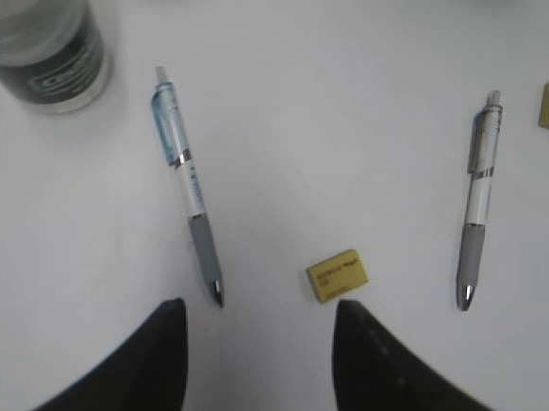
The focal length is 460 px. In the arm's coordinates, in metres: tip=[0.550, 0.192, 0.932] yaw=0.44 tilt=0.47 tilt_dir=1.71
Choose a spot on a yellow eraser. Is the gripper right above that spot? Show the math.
Yellow eraser: pixel (341, 273)
Where the gripper would land: (216, 283)
Gap right in the picture ≈ 0.074 m
Gap up in the picture ≈ 0.005 m
Picture right, in the arm's axes = (cos(yaw), sin(yaw)) = (cos(0.44), sin(0.44)) = (0.905, 0.426)
Picture up, in the arm's axes = (-sin(yaw), cos(yaw)) = (-0.426, 0.905)
Move = gap right * picture right + gap up * picture up = 0.074 * (0.905, 0.426) + 0.005 * (-0.426, 0.905) = (0.065, 0.036) m
Target = tip + move = (0.550, 0.192) + (0.065, 0.036) = (0.615, 0.228) m
Length of the move = sqrt(0.065^2 + 0.036^2) = 0.074 m
Lined up (within 0.02 m)? 0.074 >= 0.02, so no
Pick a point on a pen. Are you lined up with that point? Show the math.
Pen: pixel (165, 107)
Where the gripper would land: (216, 283)
Gap right in the picture ≈ -0.031 m
Gap up in the picture ≈ 0.102 m
Picture right, in the arm's axes = (cos(yaw), sin(yaw)) = (cos(0.44), sin(0.44)) = (0.905, 0.426)
Picture up, in the arm's axes = (-sin(yaw), cos(yaw)) = (-0.426, 0.905)
Move = gap right * picture right + gap up * picture up = -0.031 * (0.905, 0.426) + 0.102 * (-0.426, 0.905) = (-0.072, 0.079) m
Target = tip + move = (0.550, 0.192) + (-0.072, 0.079) = (0.478, 0.271) m
Length of the move = sqrt((-0.072)^2 + 0.079^2) = 0.107 m
Lined up (within 0.02 m)? 0.107 >= 0.02, so no
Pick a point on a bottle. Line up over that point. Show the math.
Bottle: pixel (41, 46)
Where the gripper would land: (216, 283)
Gap right in the picture ≈ -0.081 m
Gap up in the picture ≈ 0.105 m
Picture right, in the arm's axes = (cos(yaw), sin(yaw)) = (cos(0.44), sin(0.44)) = (0.905, 0.426)
Picture up, in the arm's axes = (-sin(yaw), cos(yaw)) = (-0.426, 0.905)
Move = gap right * picture right + gap up * picture up = -0.081 * (0.905, 0.426) + 0.105 * (-0.426, 0.905) = (-0.118, 0.061) m
Target = tip + move = (0.550, 0.192) + (-0.118, 0.061) = (0.432, 0.253) m
Length of the move = sqrt((-0.118)^2 + 0.061^2) = 0.133 m
Lined up before moving (within 0.02 m)? 0.133 >= 0.02, so no
